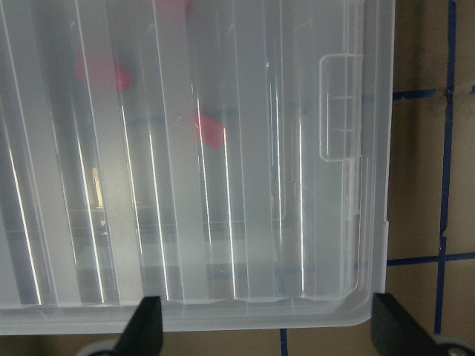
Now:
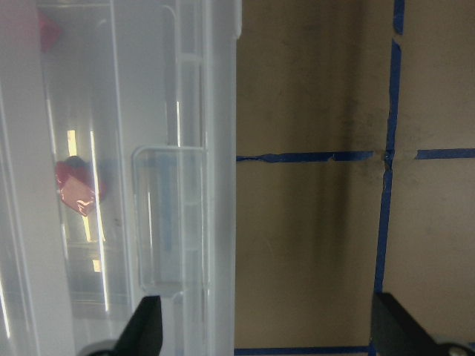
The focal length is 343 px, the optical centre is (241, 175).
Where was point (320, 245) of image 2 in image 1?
[397, 170]
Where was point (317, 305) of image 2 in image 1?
[394, 223]
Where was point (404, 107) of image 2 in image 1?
[460, 51]
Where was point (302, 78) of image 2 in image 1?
hidden
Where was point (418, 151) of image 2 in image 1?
[473, 87]
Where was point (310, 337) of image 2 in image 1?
[389, 252]
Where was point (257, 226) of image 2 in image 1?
hidden
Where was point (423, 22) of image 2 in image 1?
out of view
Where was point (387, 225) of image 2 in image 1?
[450, 150]
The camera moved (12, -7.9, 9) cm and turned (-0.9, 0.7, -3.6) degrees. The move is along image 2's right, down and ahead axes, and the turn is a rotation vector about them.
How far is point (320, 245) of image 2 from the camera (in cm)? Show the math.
Match in image 1: (397, 170)
Lens distortion: small
Without the rotation = (397, 170) rotated by (0.9, -0.7, 3.6) degrees = (392, 174)
Disparity in x = 392 - 320 = 72 px
Pixels from centre = 392 - 241 = 151 px
Depth = (focal length * move right - pixels from centre * move ahead) / disparity = (343 * 12 - 151 * 9) / 72 = (4116 - 1359) / 72 = 2757 / 72 = 38.3 cm
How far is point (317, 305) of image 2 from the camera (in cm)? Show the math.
Match in image 1: (394, 223)
Lens distortion: small
Without the rotation = (394, 223) rotated by (0.9, -0.7, 3.6) degrees = (386, 227)
Disparity in y = 227 - 305 = -78 px
Pixels from centre = 227 - 175 = 52 px
Depth = (focal length * move down - pixels from centre * move ahead) / disparity = (343 * (-7.9) - 52 * 9) / (-78) = (-2709.7 - 468) / (-78) = -3177.7 / (-78) = 40.7 cm
